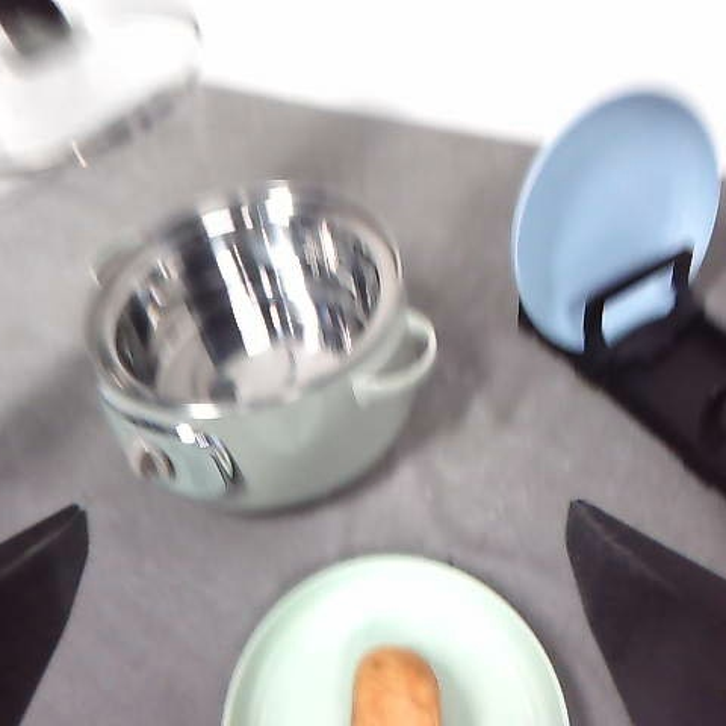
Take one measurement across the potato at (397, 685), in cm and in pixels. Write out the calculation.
Real size ≈ 4.8 cm
Opposite edges: (354, 685), (439, 685)
Apparent size = 439 − 354 = 85 px
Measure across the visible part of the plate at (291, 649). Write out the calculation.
Real size ≈ 18.1 cm
Opposite edges: (248, 640), (537, 640)
Apparent size = 537 − 248 = 289 px
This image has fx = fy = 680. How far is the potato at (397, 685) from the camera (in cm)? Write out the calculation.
Depth = focal length × real size ÷ apparent size = 680 × 4.8 ÷ 85 = 38.4 cm
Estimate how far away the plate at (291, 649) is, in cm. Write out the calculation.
Depth = focal length × real size ÷ apparent size = 680 × 18.1 ÷ 289 = 42.6 cm
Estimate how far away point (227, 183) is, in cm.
86.6
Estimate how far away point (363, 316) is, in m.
0.545
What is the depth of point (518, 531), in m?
0.492
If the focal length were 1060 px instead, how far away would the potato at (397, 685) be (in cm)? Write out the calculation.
Depth = focal length × real size ÷ apparent size = 1060 × 4.8 ÷ 85 = 59.9 cm
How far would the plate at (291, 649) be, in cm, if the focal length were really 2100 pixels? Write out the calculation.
Depth = focal length × real size ÷ apparent size = 2100 × 18.1 ÷ 289 = 131.5 cm
